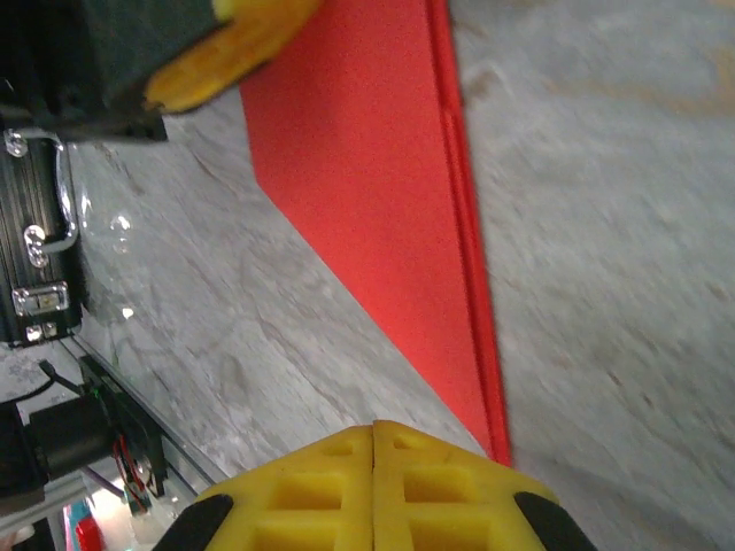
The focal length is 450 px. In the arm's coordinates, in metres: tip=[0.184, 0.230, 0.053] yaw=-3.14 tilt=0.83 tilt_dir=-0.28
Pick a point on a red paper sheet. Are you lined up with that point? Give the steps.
Red paper sheet: pixel (356, 125)
Spot straight below the gripper: (476, 384)
Gap right in the image ~ -0.043 m
Gap up in the image ~ 0.069 m
Image right, in the arm's axes = (cos(yaw), sin(yaw)) = (cos(-3.14), sin(-3.14)) = (-1.000, -0.002)
Image up, in the arm's axes = (-sin(yaw), cos(yaw)) = (0.002, -1.000)
Move = gap right * image right + gap up * image up = -0.043 * (-1.000, -0.002) + 0.069 * (0.002, -1.000) = (0.043, -0.069) m
New position = tip + move = (0.184, 0.230) + (0.043, -0.069) = (0.227, 0.161) m
Distance to move = sqrt(0.043**2 + (-0.069)**2) = 0.081 m
Lined up (within 0.02 m)? 0.081 >= 0.02, so no
